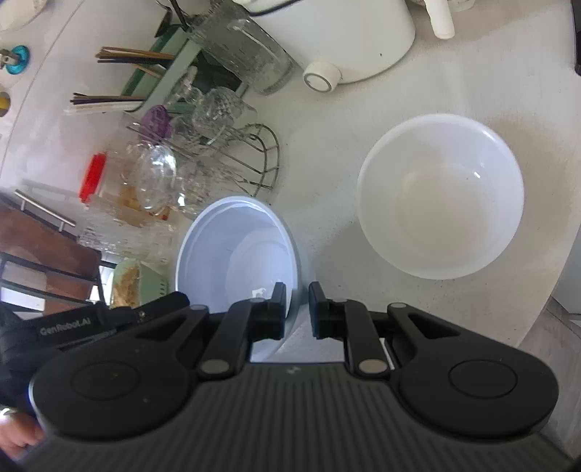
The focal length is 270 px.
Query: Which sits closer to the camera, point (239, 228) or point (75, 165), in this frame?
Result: Point (239, 228) is closest.
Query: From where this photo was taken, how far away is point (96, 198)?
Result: Maybe 34.2 cm.
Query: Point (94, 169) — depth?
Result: Close to 34.1 cm.
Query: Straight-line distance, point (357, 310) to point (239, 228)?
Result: About 12.0 cm apart.
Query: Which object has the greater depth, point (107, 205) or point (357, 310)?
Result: It's point (107, 205).
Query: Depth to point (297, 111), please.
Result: Estimated at 32.3 cm.
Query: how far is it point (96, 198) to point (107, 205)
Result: They're about 2.5 cm apart.
